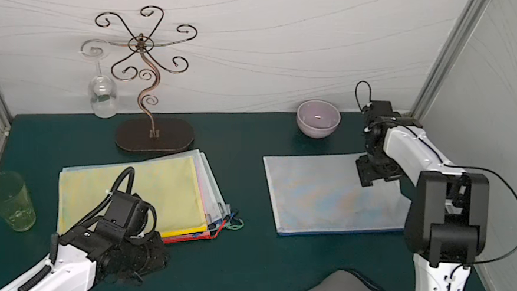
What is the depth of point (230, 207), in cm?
105.0
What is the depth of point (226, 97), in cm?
120.8
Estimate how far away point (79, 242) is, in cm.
61.4
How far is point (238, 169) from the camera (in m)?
1.127
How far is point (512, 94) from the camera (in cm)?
90.7
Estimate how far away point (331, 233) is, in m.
0.993
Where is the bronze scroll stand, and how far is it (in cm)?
(137, 137), 117.3 cm
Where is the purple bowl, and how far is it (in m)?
(316, 118), 1.203 m
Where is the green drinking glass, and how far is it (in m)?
(6, 193), 0.961 m
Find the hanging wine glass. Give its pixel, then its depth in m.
(102, 89), 0.970 m
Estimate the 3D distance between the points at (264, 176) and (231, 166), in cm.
9.0
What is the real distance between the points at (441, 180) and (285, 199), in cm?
47.3
